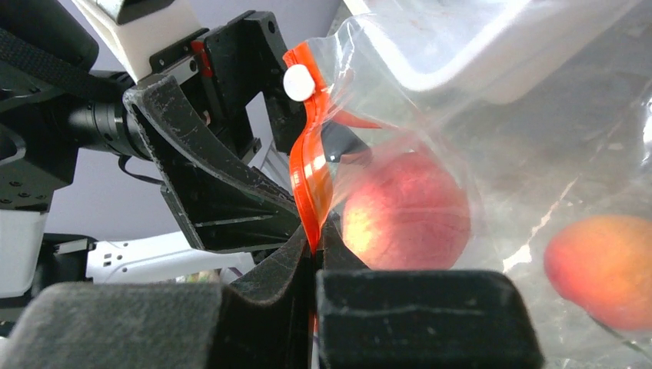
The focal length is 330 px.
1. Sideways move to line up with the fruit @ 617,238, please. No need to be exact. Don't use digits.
right: twenty-four centimetres
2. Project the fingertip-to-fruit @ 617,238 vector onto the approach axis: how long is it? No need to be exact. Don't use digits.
six centimetres
